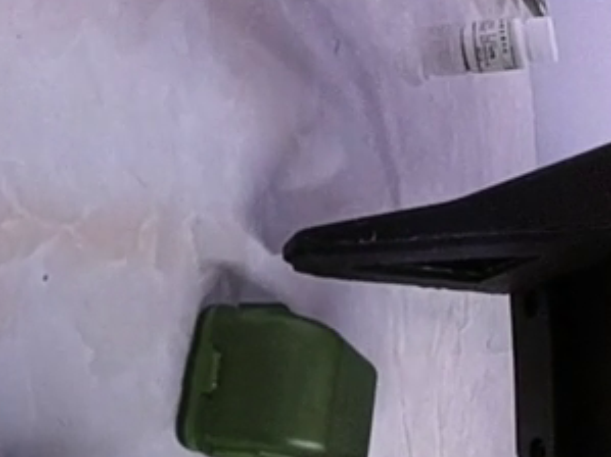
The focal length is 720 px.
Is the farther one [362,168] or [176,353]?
[362,168]

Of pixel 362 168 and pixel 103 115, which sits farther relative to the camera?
pixel 362 168

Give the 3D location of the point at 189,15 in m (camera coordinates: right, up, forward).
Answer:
(-0.022, 0.042, 0.138)

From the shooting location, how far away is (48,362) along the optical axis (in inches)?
3.82

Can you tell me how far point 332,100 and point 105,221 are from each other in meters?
0.10

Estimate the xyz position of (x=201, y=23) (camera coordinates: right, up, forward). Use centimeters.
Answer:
(-2.0, 4.2, 14.1)

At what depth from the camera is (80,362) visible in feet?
0.34

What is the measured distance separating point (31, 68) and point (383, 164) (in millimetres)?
157

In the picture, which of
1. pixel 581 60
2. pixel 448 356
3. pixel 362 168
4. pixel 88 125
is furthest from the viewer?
pixel 581 60

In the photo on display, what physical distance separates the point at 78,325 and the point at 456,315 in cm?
25.7

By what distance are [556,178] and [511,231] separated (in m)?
0.02

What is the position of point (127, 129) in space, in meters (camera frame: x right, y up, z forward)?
(-0.029, 0.017, 0.118)

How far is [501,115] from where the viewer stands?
50.4 centimetres

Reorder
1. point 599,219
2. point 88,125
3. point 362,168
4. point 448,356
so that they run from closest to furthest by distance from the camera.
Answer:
point 88,125 < point 599,219 < point 362,168 < point 448,356

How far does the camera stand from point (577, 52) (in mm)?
774

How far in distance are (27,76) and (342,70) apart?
12.8cm

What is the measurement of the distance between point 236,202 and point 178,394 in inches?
1.68

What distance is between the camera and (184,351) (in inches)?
5.11

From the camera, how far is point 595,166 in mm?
150

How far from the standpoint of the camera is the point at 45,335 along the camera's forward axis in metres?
0.10

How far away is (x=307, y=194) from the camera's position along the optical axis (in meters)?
0.18

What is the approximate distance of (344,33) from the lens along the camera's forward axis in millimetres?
217

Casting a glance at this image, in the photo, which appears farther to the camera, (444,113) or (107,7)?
(444,113)
